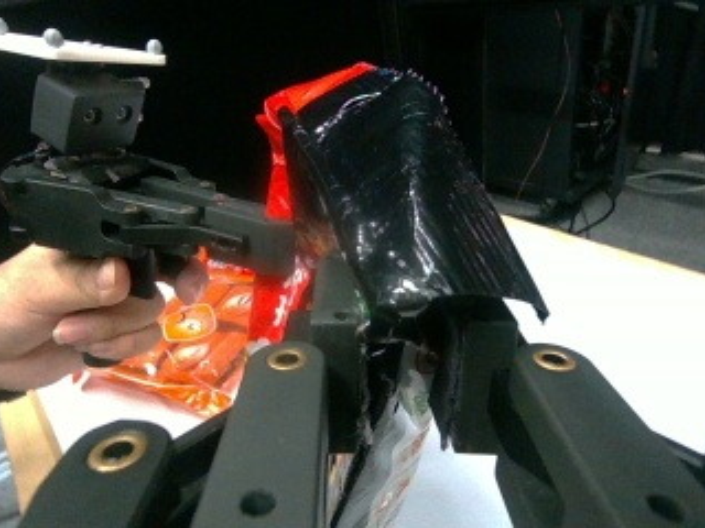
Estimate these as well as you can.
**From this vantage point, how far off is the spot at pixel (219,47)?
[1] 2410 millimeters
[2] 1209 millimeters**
2

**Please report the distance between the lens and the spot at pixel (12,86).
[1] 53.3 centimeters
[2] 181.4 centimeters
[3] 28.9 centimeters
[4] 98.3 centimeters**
4

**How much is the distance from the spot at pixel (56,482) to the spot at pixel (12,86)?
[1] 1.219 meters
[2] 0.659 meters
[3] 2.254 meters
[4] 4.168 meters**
1

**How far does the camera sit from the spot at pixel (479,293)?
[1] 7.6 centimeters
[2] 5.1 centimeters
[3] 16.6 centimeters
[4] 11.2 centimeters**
1

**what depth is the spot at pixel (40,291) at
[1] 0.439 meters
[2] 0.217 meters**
2

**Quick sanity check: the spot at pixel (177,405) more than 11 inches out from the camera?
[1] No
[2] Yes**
2

